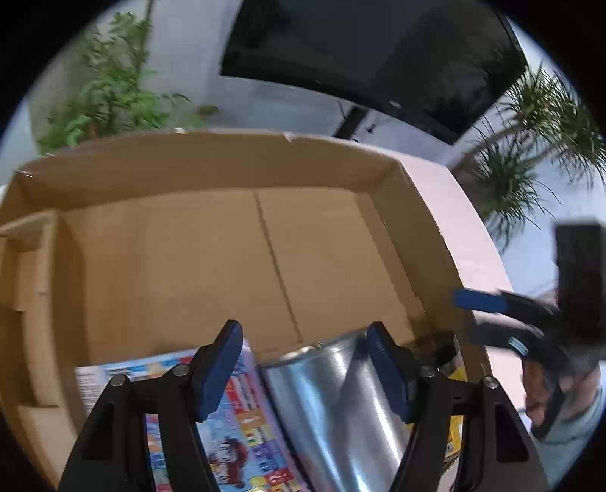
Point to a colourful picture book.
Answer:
[246,427]

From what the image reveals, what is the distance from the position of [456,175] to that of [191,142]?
1370mm

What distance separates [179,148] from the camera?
0.187m

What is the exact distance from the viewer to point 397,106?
2.045ft

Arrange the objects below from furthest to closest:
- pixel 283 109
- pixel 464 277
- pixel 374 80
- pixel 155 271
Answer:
pixel 283 109 → pixel 374 80 → pixel 464 277 → pixel 155 271

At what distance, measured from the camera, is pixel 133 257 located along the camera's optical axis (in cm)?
18.9

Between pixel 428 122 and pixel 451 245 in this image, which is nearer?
pixel 451 245

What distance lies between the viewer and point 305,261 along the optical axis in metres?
0.267

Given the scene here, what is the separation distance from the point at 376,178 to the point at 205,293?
0.283 m

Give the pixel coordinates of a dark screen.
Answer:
(378, 49)

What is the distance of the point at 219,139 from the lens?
0.647ft

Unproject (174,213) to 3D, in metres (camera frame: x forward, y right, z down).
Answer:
(0.225, -0.142, -0.051)

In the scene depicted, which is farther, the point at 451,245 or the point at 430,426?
the point at 451,245

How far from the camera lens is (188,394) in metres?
0.061

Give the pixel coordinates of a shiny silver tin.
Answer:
[333,401]

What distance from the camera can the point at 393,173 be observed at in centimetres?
31.1

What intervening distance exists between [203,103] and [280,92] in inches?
11.30

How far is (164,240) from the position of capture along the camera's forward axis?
8.26 inches

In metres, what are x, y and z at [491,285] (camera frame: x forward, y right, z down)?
(0.458, 0.488, 0.068)

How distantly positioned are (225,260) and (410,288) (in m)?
0.244

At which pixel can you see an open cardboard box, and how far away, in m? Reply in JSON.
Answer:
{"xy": [212, 260], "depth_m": 0.224}
